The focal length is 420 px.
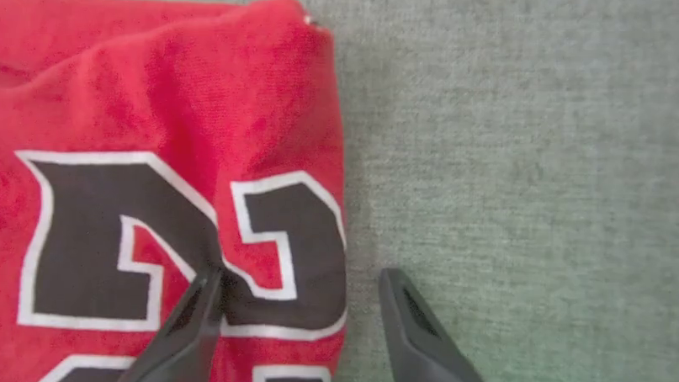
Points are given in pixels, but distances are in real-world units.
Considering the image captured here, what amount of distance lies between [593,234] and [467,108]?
0.129ft

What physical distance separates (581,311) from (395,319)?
0.043 metres

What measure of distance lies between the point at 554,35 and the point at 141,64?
0.094 metres

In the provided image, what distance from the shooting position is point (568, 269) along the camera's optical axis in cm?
9.4

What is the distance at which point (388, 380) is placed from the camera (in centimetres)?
9.7

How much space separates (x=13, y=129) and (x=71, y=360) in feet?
0.185

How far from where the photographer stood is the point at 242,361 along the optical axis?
9.0 centimetres

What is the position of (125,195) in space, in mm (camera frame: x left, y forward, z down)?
(50, 92, 1)

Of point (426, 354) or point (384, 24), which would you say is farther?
point (384, 24)

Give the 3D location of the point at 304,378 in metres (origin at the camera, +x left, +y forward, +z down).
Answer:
(0.008, 0.090, 0.042)

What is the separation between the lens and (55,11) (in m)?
0.111

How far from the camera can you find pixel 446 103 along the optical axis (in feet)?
0.336

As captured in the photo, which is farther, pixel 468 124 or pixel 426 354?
pixel 468 124

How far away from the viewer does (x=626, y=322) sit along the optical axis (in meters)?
0.092

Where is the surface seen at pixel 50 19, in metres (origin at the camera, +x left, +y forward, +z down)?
(0.080, 0.110, -0.048)

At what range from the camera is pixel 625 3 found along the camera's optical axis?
10.1 centimetres

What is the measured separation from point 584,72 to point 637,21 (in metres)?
0.016

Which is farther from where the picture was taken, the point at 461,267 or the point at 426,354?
the point at 461,267

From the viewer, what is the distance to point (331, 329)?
0.092 meters

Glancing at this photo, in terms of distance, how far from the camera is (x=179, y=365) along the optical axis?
0.230 ft

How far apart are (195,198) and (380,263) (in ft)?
0.152
